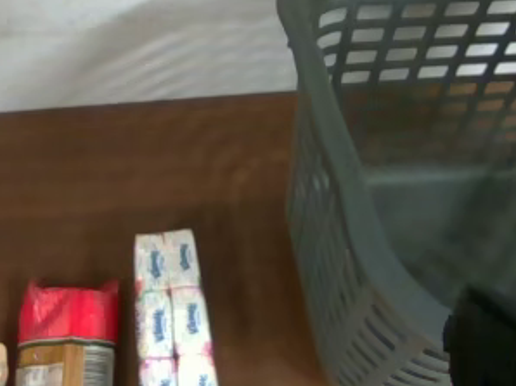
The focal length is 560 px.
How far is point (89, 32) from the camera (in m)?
0.609
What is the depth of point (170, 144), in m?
0.657
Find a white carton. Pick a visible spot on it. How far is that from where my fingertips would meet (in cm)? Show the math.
Where the fingertips would meet: pixel (170, 318), depth ≈ 9.5 cm
White carton: pixel (191, 308), depth ≈ 45.4 cm
Ahead = object depth - fingertip depth = 45.4 - 9.5 = 35.9 cm
Right of the fingertips ≈ 1.3 cm
Down from the fingertips ≈ 12.0 cm
Distance = √(ahead² + right² + down²) = √(35.9² + 1.3² + 12.0²) = 37.9 cm
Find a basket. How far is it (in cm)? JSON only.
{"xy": [509, 167], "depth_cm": 59.8}
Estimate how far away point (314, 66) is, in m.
0.343
